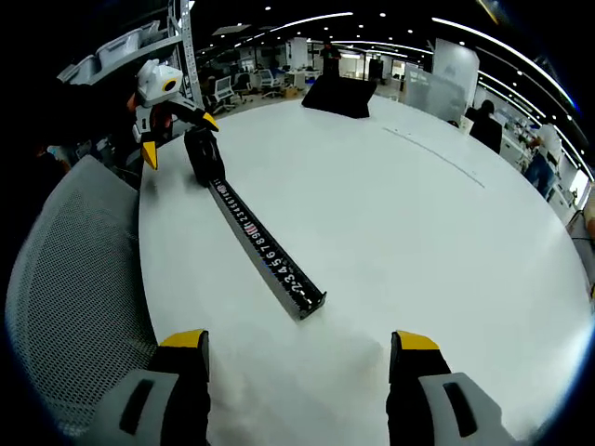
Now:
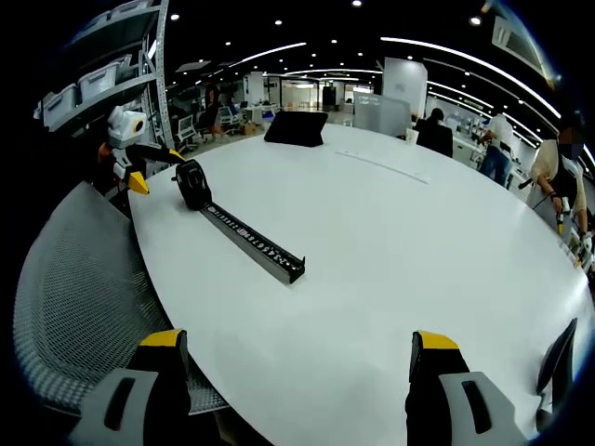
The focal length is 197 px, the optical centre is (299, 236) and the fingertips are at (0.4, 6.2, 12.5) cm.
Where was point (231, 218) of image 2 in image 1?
[241, 206]
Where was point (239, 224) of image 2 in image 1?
[249, 216]
